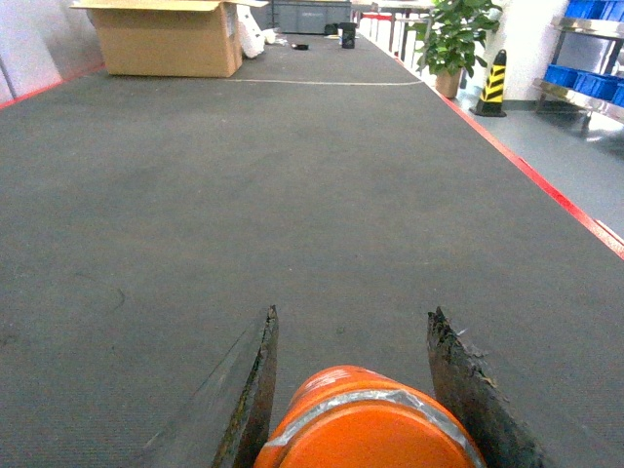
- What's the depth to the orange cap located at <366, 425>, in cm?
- Somewhere near 6 centimetres.
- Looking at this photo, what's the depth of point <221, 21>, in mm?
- It's 1396 millimetres away.
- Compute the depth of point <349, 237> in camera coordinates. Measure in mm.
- Roughly 567 millimetres.
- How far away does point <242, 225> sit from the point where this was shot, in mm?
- 586 millimetres.
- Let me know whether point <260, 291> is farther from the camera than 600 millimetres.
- no
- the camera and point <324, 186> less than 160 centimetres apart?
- yes
